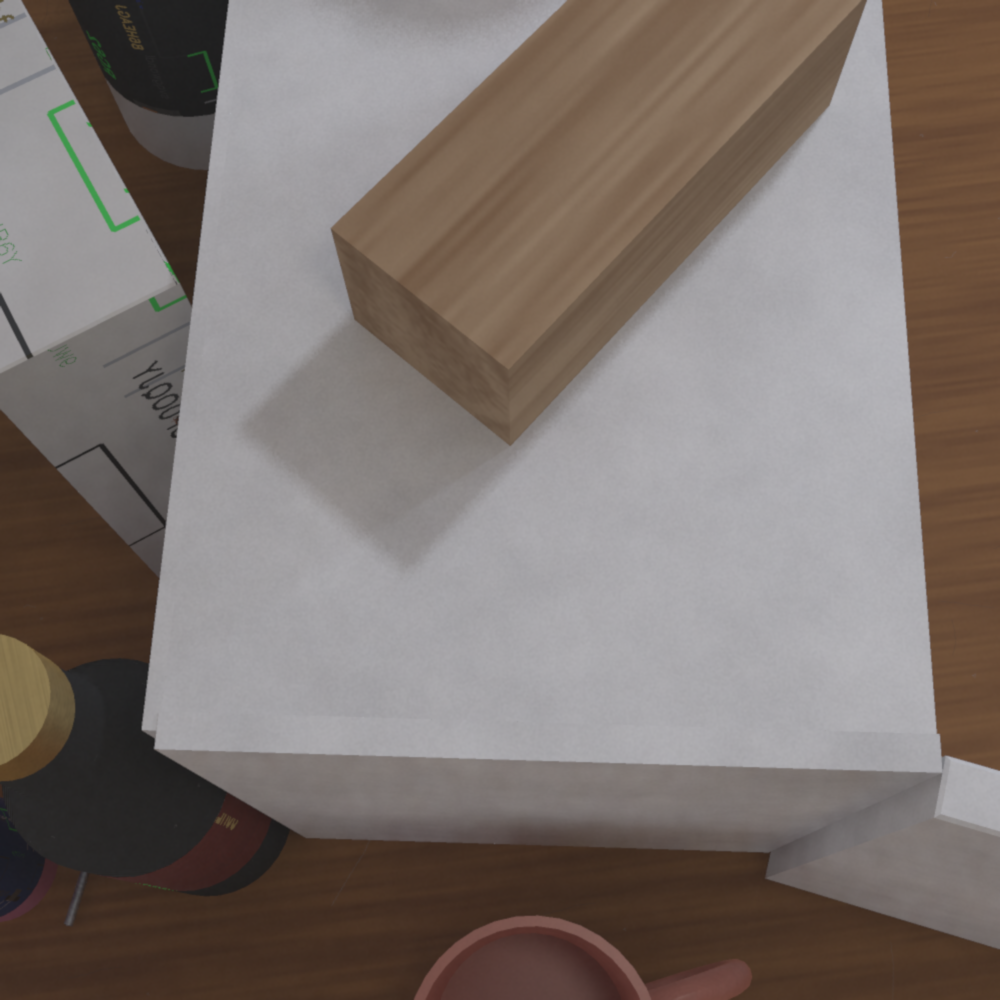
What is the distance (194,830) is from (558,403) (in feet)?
0.542

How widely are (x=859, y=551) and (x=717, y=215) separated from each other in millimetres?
91

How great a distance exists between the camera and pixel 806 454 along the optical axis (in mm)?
318

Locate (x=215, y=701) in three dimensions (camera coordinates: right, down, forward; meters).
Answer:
(-0.064, 0.045, 0.301)

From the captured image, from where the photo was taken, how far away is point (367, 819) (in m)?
0.431

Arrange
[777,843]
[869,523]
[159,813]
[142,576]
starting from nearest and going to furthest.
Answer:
1. [869,523]
2. [159,813]
3. [777,843]
4. [142,576]

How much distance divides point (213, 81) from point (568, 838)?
0.331 metres

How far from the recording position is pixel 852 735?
296 millimetres

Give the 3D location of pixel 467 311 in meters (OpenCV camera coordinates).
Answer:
(-0.007, -0.040, 0.284)

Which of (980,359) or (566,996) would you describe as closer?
(566,996)

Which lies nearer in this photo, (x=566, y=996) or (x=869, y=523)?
(x=869, y=523)

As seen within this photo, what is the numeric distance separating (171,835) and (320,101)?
203 millimetres

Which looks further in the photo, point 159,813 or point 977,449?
point 977,449

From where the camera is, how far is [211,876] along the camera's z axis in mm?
442

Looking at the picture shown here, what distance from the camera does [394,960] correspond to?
19.29 inches

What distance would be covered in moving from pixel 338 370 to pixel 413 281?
0.049m

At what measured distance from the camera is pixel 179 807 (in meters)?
0.366

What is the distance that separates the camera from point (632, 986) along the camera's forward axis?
1.309ft

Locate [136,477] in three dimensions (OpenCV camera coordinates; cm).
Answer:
(-12.0, -0.7, 44.2)

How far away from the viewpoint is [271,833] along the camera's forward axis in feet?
1.558

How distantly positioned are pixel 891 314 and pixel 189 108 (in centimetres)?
34.3

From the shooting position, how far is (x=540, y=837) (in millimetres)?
472

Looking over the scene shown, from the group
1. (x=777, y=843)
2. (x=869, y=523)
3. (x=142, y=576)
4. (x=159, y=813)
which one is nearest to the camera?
(x=869, y=523)
